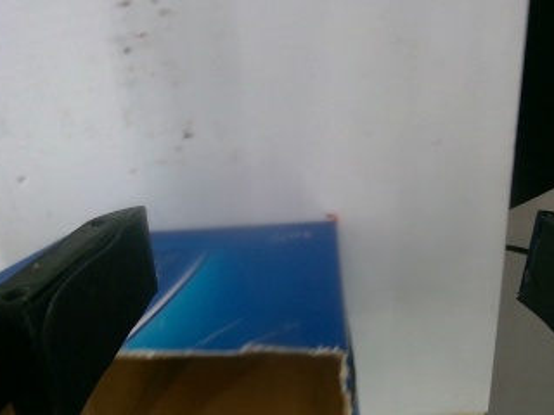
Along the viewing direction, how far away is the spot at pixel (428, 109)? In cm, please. Depth: 28.2 cm.
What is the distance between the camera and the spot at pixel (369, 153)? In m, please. I'd say 0.296 m.
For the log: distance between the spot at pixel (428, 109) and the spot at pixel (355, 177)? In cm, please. About 7.6 cm apart.
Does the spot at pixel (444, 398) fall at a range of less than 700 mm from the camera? Yes
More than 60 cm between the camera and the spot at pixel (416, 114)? No
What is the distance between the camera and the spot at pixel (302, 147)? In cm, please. The spot at pixel (302, 147) sits about 30.1 cm away.
